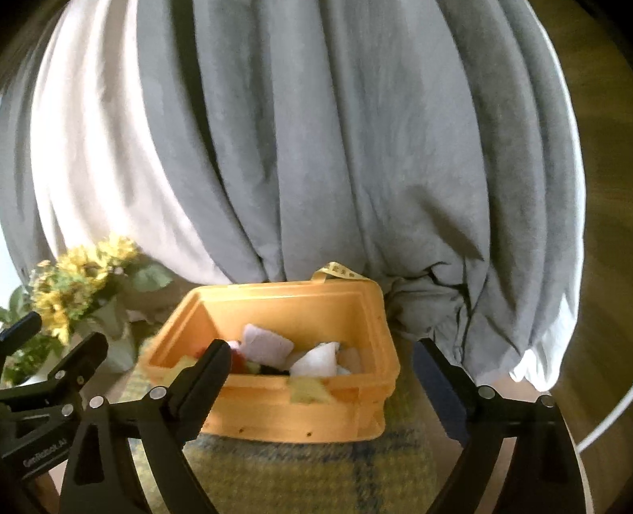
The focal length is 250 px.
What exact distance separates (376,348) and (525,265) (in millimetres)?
206

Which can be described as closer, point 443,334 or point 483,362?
point 483,362

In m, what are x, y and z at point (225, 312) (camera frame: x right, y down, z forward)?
(-0.151, 0.091, 0.382)

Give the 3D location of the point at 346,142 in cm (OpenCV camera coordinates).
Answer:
(4.6, -18.3, 36.4)

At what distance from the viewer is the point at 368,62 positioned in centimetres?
26.2

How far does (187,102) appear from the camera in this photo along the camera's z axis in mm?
280

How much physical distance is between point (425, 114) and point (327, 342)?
372mm

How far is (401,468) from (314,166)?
0.408m

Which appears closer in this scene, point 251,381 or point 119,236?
point 251,381

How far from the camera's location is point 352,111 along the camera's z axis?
1.119 feet

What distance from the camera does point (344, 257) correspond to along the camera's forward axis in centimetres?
39.5

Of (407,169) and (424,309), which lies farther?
(424,309)

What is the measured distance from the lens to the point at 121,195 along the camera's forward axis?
365 millimetres

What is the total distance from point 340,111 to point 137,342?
0.601 m

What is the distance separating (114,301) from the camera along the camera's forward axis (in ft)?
1.125

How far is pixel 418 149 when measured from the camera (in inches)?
10.49

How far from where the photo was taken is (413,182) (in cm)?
29.3

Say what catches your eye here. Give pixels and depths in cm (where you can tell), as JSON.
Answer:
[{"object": "white cloth", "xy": [318, 360], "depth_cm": 31.5}, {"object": "white cable", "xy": [607, 420]}, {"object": "pale pink cloth", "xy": [265, 344], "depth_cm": 34.5}, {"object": "bin", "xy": [277, 291], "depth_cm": 36.8}]
